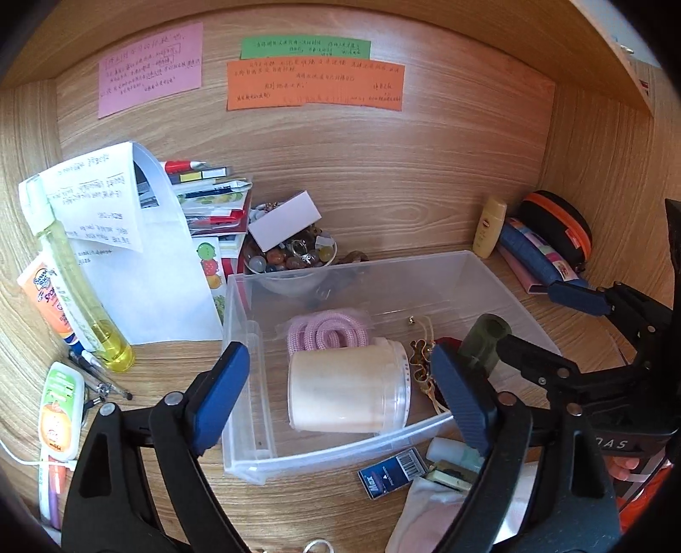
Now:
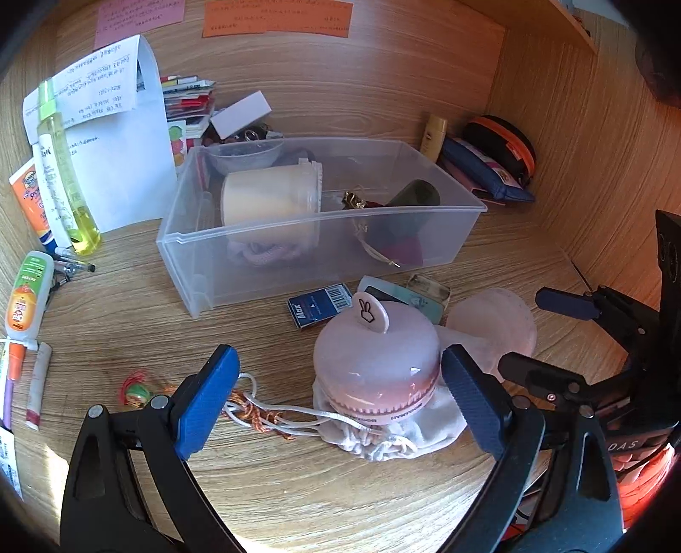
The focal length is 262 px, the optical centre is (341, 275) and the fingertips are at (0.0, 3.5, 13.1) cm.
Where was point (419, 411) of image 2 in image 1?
out of view
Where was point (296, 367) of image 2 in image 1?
[369, 531]
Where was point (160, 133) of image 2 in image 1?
[187, 257]
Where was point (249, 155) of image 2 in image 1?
[298, 277]
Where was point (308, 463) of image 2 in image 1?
out of view
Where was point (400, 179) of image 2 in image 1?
[464, 294]
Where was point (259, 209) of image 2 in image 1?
[337, 416]
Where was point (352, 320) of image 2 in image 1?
[428, 535]
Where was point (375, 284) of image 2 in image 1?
[445, 452]
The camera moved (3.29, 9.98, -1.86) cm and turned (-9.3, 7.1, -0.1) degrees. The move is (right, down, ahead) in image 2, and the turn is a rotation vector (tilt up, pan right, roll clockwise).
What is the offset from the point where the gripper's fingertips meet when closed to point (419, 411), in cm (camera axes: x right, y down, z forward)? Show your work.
In image 1: out of view, so can't triangulate
Depth ≈ 11.5 cm
Right of the camera ≈ 3.9 cm
Down from the camera ≈ 6.9 cm
From the fingertips = (right, down, depth) - fingertips = (3.9, 6.9, 11.5) - (0.0, 3.5, 13.1) = (3.9, 3.4, -1.6) cm
Between the fingers? no
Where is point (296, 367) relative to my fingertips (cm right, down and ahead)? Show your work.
In image 1: (369, 531)
Lens distortion: too large to triangulate
Depth ≈ 16.4 cm
Right of the camera ≈ -2.9 cm
Down from the camera ≈ 6.1 cm
From the fingertips = (right, down, depth) - fingertips = (-2.9, 6.1, 16.4) - (0.0, 3.5, 13.1) = (-2.9, 2.6, 3.3) cm
Between the fingers? no
